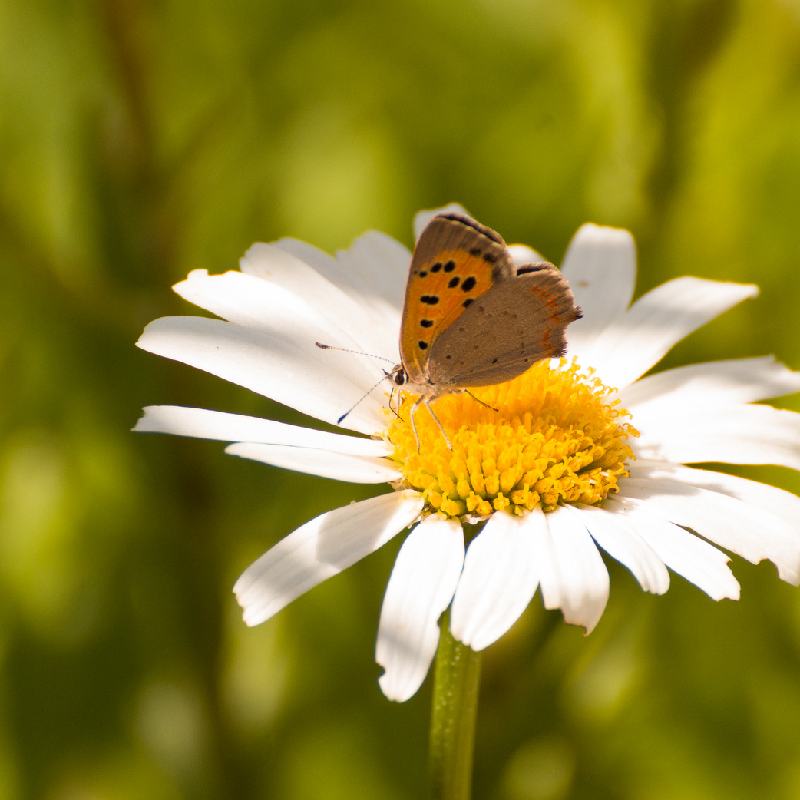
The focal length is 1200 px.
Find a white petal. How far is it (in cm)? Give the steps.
Location: (251, 431)
Edge pixels: (144, 416), (393, 448)
Size in the image = sqrt((393 - 144)^2 + (448 - 416)^2) = 251 px
True size: about 2.1 cm
Distance from the camera = focal length * true size / size in the image = 1200 * 2.1 / 251 = 10.0 cm
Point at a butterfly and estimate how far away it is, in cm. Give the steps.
Location: (476, 313)
Edge pixels: (406, 390), (528, 263)
Size in the image = sqrt((528 - 406)^2 + (390 - 263)^2) = 176 px
True size: about 1.6 cm
Distance from the camera = focal length * true size / size in the image = 1200 * 1.6 / 176 = 10.9 cm
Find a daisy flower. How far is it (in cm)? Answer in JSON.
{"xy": [498, 444], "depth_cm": 10.9}
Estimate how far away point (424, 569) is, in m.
0.096
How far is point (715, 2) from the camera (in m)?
0.125
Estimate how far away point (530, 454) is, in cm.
10.8
